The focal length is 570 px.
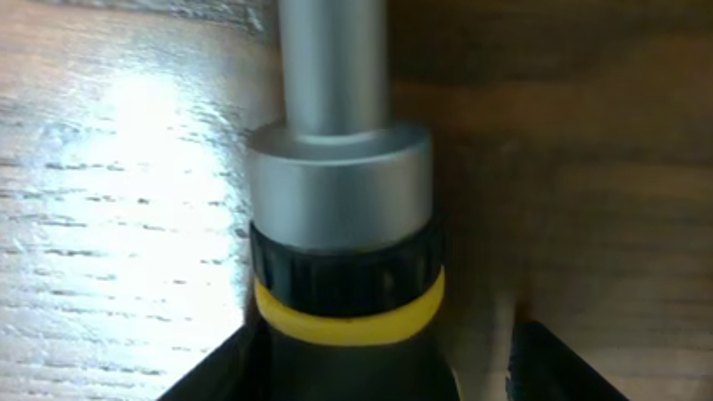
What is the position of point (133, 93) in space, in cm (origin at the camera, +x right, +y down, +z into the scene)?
(-3.1, -1.5, 7.9)

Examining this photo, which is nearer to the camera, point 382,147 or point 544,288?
point 382,147

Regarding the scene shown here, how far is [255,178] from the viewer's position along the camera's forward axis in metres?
0.069

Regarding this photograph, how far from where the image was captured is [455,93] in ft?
0.254

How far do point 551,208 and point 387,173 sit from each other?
0.114ft

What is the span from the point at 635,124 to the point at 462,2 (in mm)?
31

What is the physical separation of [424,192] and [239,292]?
4.1 centimetres

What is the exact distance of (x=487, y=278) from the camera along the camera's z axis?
3.64 inches

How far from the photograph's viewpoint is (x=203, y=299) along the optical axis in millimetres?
96

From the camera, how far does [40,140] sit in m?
0.083

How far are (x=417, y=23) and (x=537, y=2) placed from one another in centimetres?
1.6

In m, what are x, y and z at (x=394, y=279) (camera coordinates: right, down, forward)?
(0.005, 0.009, 0.067)

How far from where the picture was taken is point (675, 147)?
0.263 ft

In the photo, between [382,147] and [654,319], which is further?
[654,319]

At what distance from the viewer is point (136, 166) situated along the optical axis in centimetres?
8.5

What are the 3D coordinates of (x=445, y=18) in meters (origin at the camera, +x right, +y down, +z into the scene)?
(0.012, -0.024, 0.072)

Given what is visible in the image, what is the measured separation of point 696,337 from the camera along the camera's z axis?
3.85 inches

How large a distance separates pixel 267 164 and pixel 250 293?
0.119ft

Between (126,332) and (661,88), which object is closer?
(661,88)

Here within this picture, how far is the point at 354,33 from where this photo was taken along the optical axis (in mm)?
62
